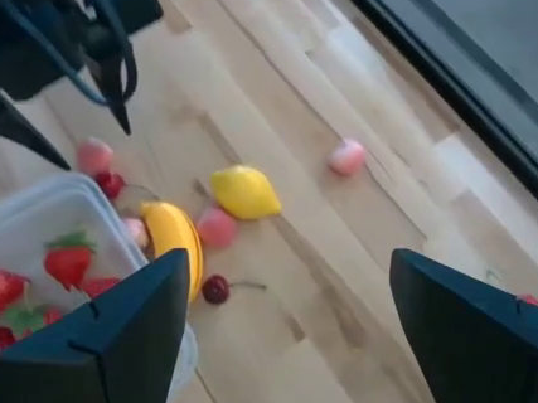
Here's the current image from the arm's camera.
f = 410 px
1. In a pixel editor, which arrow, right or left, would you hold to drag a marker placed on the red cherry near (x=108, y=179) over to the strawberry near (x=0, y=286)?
left
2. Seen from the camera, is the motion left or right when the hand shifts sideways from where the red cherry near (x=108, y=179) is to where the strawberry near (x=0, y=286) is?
left
